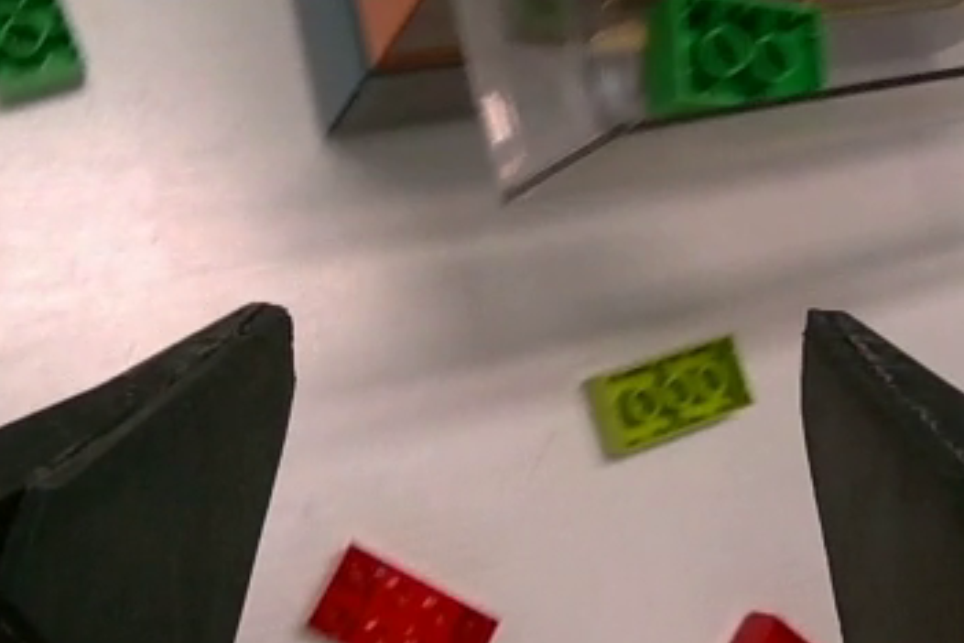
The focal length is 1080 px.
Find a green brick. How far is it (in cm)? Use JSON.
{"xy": [646, 405], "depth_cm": 44.5}
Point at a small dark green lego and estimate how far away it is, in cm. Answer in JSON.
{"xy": [17, 23], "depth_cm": 37.3}
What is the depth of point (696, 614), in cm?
44.4
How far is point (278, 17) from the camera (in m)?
0.433
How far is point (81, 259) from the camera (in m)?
0.384
